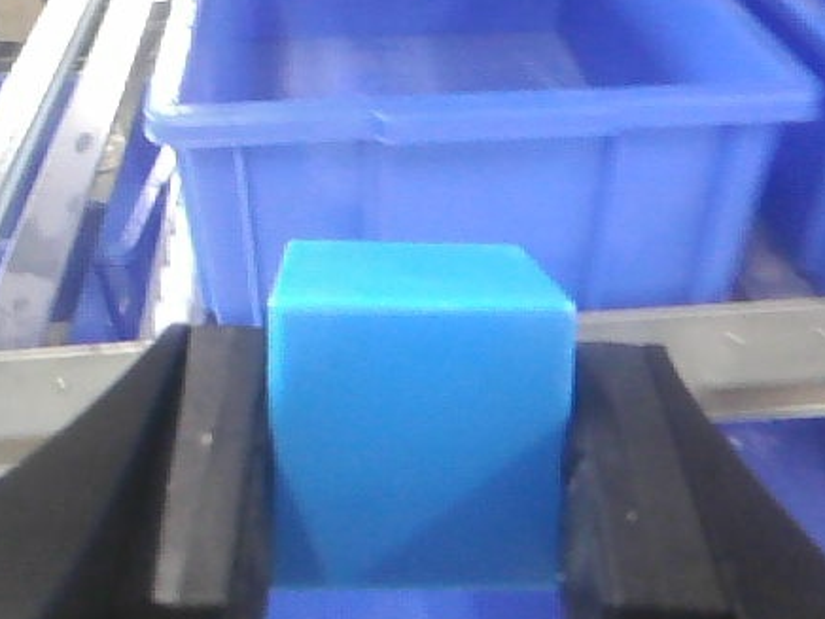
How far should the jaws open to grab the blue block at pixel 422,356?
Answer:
3.3 cm
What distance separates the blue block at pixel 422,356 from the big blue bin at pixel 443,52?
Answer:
85.3 cm
